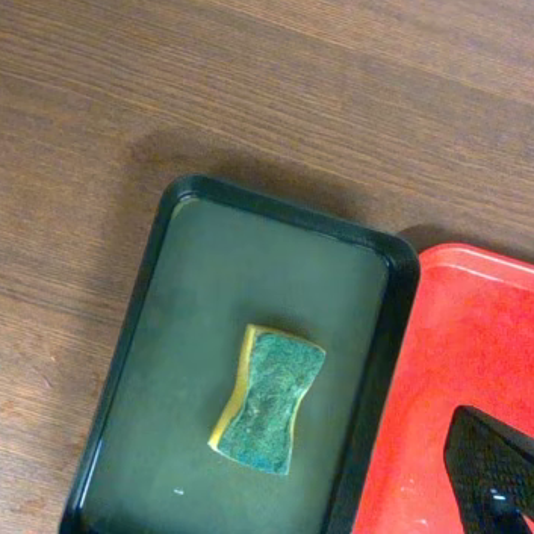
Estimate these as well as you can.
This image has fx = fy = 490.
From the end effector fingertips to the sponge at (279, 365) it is 256 millimeters.
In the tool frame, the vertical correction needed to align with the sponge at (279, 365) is 144 millimeters down.
